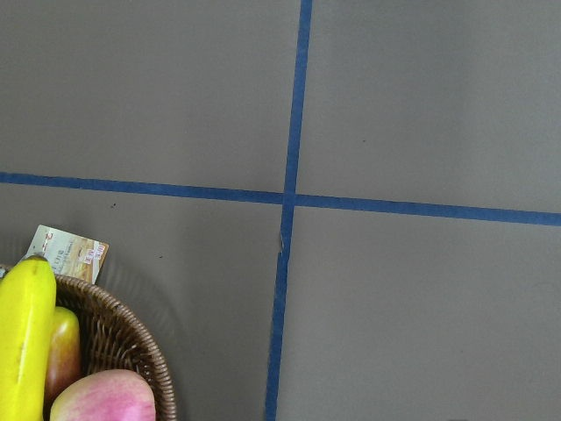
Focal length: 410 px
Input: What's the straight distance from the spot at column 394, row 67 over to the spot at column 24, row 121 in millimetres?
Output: 344
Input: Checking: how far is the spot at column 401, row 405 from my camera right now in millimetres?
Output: 331
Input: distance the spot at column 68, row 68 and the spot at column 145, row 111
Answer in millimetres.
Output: 89
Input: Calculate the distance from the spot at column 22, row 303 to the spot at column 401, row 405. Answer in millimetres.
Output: 300
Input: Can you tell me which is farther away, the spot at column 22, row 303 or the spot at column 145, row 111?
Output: spot at column 145, row 111
